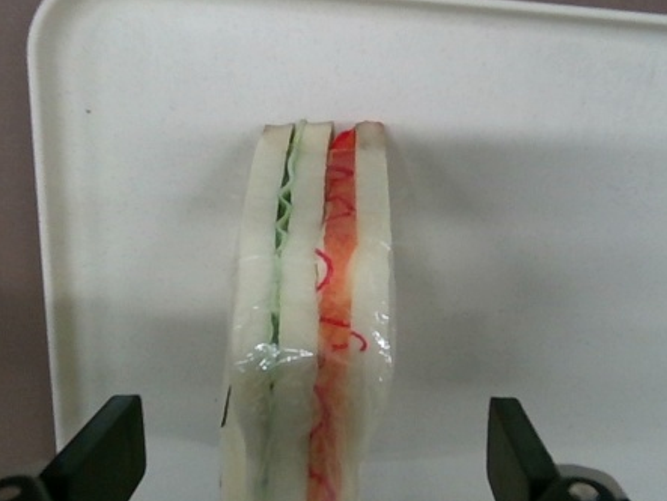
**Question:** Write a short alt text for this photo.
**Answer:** A plastic-wrapped sandwich on a white tray, with two black gripper fingers at the bottom edge.

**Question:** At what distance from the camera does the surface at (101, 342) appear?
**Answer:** About 0.258m.

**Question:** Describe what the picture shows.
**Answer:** A sandwich with layers of white bread and green and red-orange fillings, wrapped in clear plastic, is on a white tray with rounded corners on a brownish surface, while two black gripper fingers reach in from the lower left and lower right.

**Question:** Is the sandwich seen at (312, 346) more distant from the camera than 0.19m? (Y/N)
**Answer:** N.

